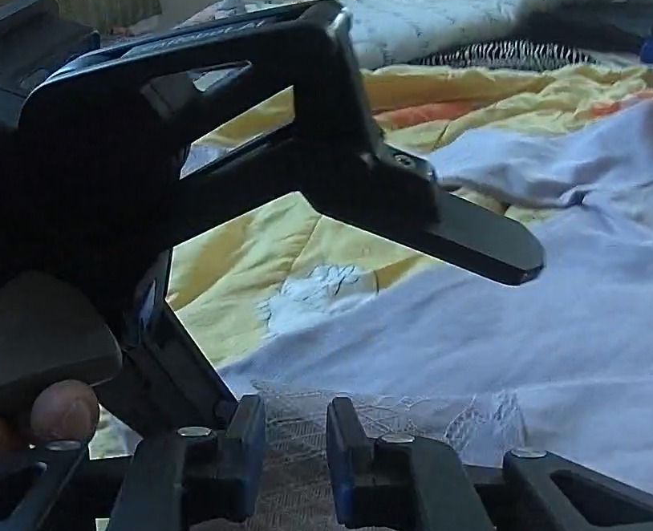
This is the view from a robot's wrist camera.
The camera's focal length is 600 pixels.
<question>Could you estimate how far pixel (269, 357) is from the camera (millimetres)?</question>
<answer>Looking through the camera, pixel (269, 357) is about 256 millimetres away.</answer>
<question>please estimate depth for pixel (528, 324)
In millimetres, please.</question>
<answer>The z-distance from the camera to pixel (528, 324) is 262 millimetres.</answer>
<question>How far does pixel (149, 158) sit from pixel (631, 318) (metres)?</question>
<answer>The actual distance between pixel (631, 318) and pixel (149, 158) is close to 0.230 metres.</answer>
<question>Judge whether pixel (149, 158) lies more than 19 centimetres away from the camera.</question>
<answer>no</answer>
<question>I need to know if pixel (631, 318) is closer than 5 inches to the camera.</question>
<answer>no</answer>
